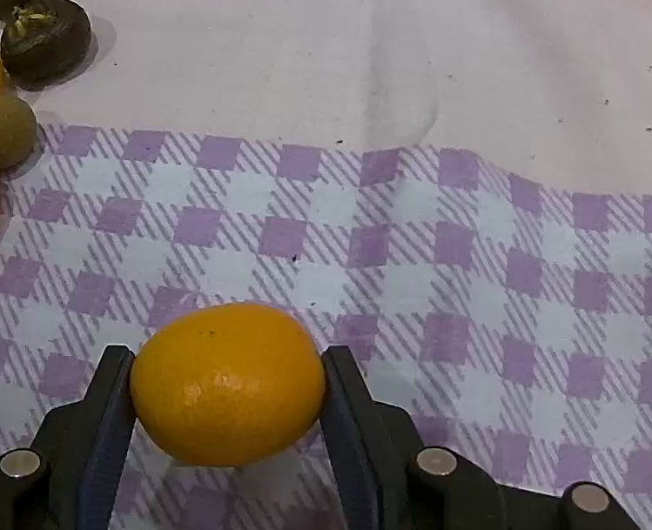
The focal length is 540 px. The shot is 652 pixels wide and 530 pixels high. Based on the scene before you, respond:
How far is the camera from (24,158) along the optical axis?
0.163 meters

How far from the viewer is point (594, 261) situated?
0.155 m

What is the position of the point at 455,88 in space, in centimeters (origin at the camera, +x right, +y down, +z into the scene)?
(4.7, -6.0, 17.7)

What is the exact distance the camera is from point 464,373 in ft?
0.427

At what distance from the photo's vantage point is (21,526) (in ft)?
0.204

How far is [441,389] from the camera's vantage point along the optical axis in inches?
5.05

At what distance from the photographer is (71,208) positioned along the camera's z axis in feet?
0.511

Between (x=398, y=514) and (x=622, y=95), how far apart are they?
0.593 ft

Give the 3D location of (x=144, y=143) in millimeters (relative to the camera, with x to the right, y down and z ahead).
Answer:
(-59, -40, 166)

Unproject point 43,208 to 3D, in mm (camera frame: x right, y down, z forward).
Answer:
(-91, -18, 155)

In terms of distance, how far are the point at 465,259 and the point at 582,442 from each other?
64mm

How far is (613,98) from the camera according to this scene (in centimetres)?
17.9

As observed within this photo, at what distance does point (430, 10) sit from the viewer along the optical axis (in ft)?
0.629

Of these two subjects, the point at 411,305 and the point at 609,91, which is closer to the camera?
the point at 411,305

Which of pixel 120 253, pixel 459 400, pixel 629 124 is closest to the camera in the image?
pixel 459 400

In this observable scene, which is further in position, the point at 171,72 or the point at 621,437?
the point at 171,72

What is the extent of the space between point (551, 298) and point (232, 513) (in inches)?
4.20

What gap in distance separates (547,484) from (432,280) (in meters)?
0.066

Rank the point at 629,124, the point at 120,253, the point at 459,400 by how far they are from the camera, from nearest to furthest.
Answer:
1. the point at 459,400
2. the point at 120,253
3. the point at 629,124

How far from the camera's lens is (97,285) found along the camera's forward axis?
0.147m

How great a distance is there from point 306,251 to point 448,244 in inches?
1.59

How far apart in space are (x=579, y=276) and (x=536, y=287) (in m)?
0.017

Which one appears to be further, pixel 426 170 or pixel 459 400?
pixel 426 170
